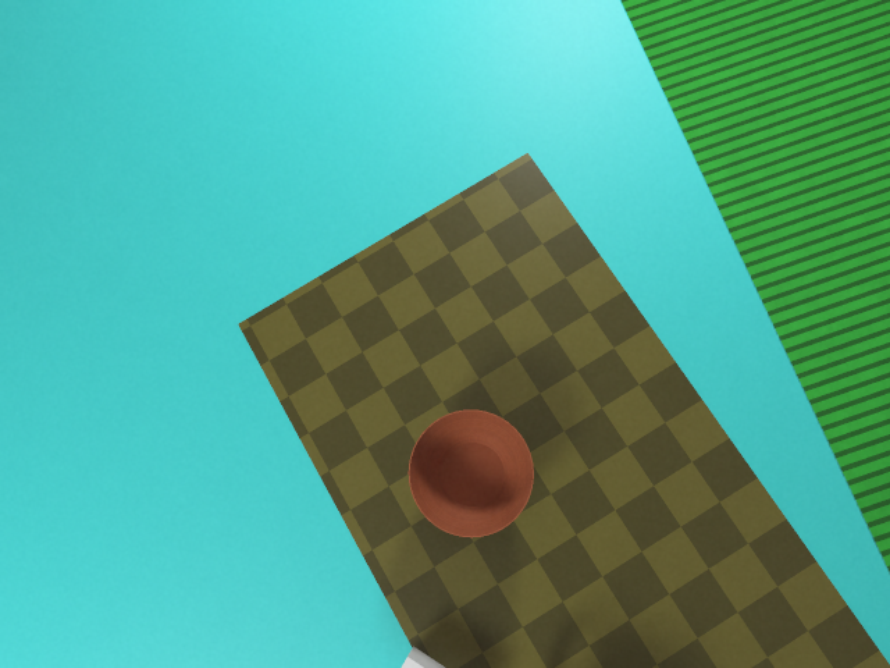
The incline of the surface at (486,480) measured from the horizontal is 0°.
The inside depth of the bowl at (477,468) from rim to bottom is 5 cm.
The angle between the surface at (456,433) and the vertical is 32°.
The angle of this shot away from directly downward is 14°.
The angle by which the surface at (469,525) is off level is 65°.
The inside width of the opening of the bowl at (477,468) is 10 cm.
